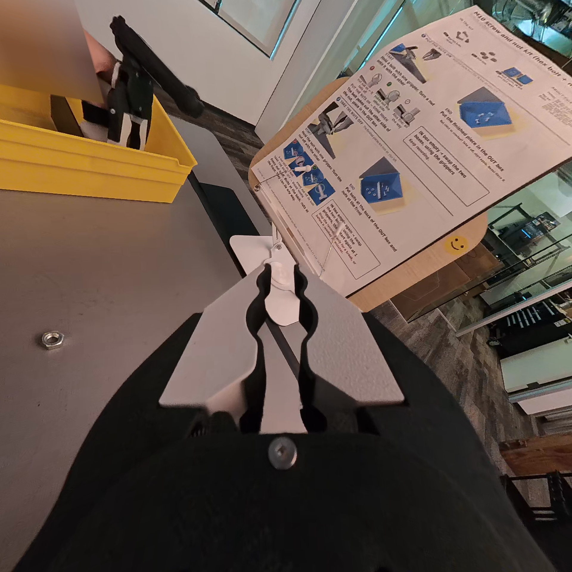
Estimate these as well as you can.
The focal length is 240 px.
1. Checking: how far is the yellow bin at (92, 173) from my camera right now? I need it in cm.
34cm
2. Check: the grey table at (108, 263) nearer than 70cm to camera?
yes
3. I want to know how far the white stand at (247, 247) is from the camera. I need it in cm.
53cm
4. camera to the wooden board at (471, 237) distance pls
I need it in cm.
30cm
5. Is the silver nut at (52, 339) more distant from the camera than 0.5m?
no
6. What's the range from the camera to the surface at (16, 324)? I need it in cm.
24cm
